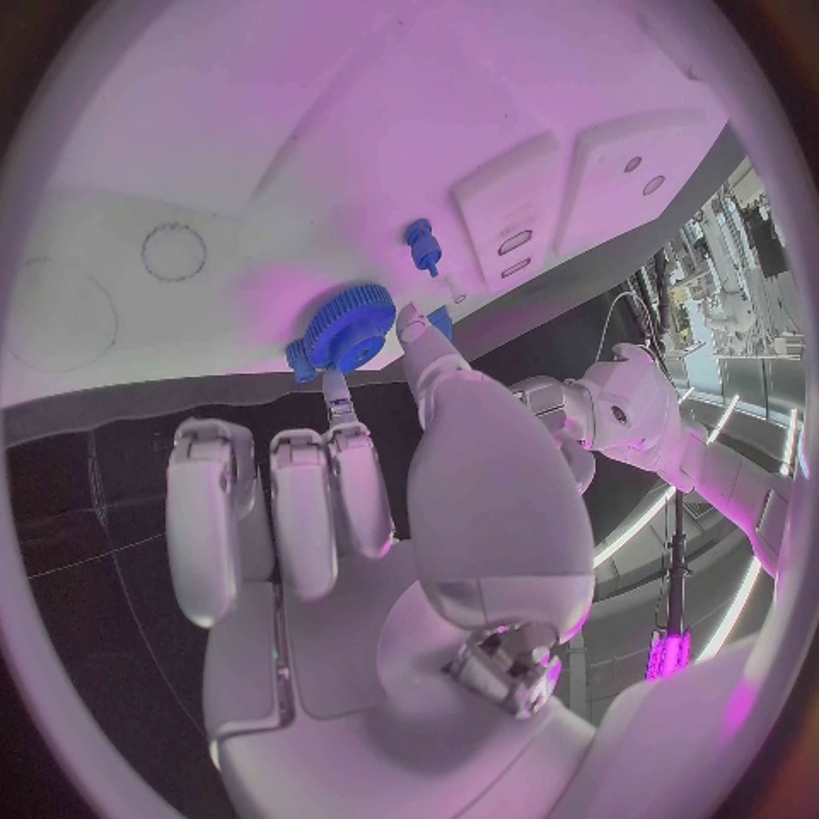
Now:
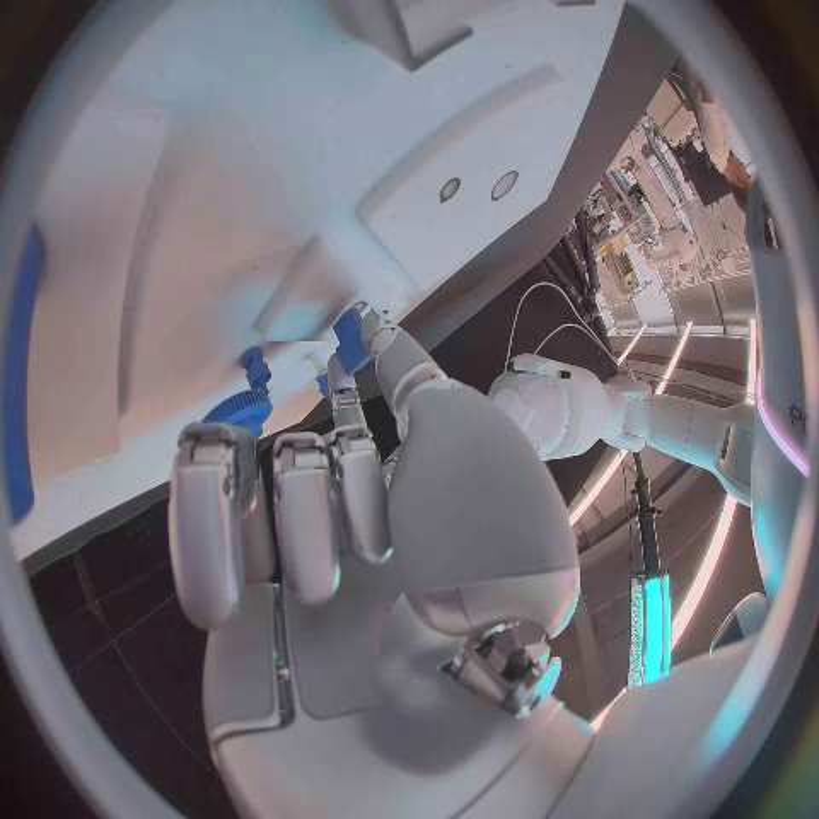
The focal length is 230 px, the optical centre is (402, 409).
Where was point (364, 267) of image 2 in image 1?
[554, 195]
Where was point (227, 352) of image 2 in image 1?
[412, 199]
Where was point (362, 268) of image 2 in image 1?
[552, 196]
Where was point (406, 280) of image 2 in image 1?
[556, 238]
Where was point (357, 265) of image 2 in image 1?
[553, 188]
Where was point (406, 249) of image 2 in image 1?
[585, 200]
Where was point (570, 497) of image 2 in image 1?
[598, 540]
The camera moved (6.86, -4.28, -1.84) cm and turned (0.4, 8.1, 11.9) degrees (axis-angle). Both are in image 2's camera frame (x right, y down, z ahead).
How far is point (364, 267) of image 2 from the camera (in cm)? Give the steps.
In image 1: (554, 195)
Lens distortion: too large to triangulate
Depth by eye ≈ 11.5 cm
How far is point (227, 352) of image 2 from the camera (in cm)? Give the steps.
In image 1: (412, 199)
Lens distortion: too large to triangulate
Depth by eye ≈ 9.7 cm
